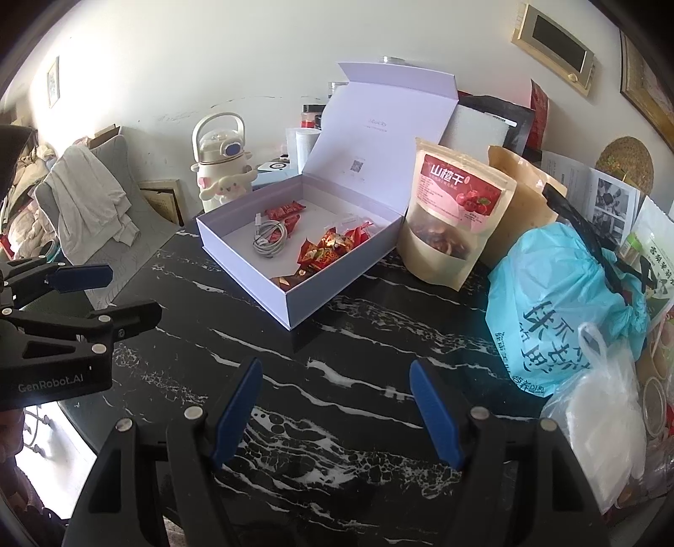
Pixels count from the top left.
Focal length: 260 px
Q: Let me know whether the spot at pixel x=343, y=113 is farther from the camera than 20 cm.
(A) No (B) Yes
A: B
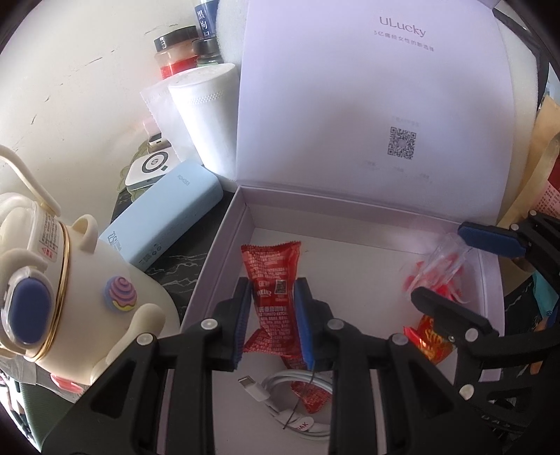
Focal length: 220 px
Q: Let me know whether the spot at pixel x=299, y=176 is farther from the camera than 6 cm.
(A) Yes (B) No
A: A
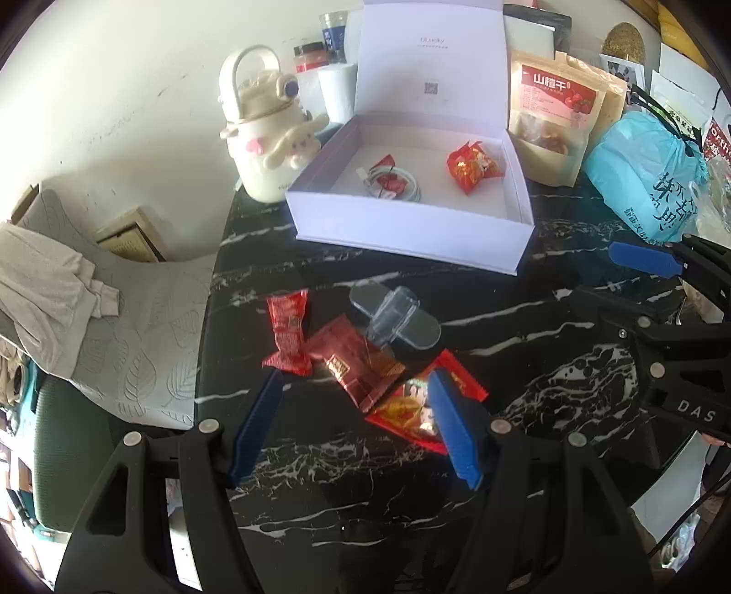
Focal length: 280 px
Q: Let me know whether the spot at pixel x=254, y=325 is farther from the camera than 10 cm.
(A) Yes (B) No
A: A
